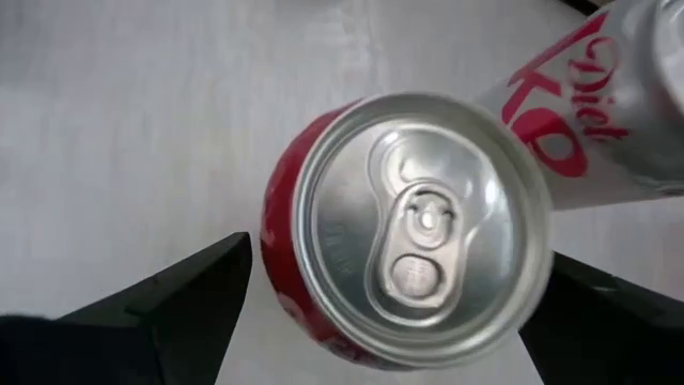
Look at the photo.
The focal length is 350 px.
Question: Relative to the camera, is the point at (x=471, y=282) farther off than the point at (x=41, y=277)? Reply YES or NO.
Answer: NO.

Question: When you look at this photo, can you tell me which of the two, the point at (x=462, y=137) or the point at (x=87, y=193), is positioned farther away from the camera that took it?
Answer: The point at (x=87, y=193).

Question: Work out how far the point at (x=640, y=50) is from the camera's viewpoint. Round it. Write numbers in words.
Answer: Nine centimetres.

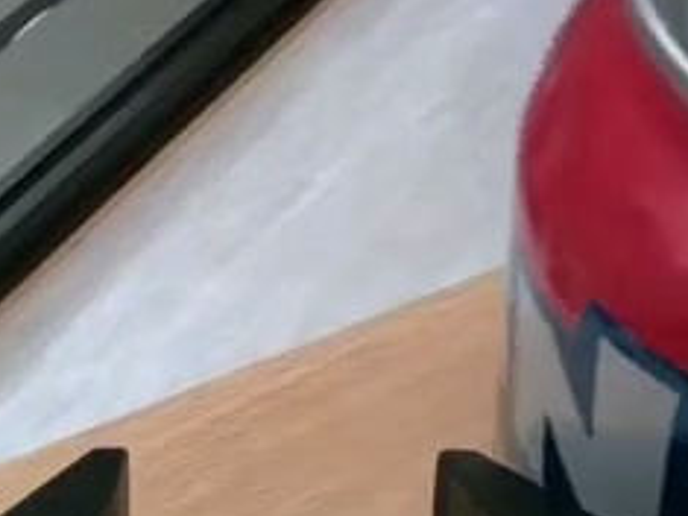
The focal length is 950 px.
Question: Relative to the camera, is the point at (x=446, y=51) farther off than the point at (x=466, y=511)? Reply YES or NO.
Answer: YES.

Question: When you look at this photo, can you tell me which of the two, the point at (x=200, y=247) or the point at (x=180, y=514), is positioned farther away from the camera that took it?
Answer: The point at (x=200, y=247).

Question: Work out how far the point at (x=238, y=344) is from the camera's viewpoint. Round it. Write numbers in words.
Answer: Twenty-five centimetres.

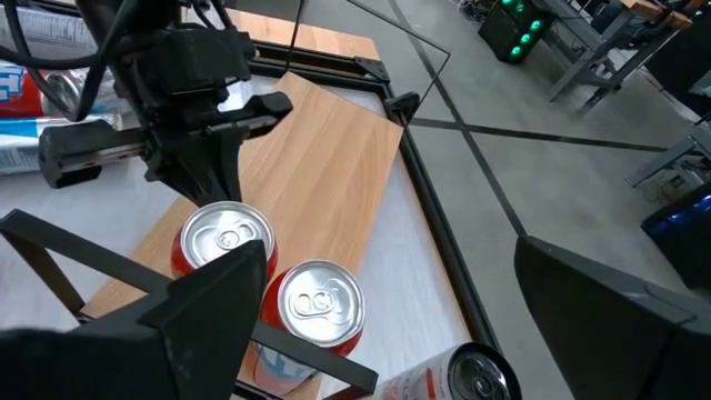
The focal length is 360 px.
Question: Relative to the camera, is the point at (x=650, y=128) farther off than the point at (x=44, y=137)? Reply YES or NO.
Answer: YES.

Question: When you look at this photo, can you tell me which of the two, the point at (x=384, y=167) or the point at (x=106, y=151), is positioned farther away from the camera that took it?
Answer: The point at (x=384, y=167).

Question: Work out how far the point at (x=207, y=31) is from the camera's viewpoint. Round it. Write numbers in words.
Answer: Twenty-three centimetres.

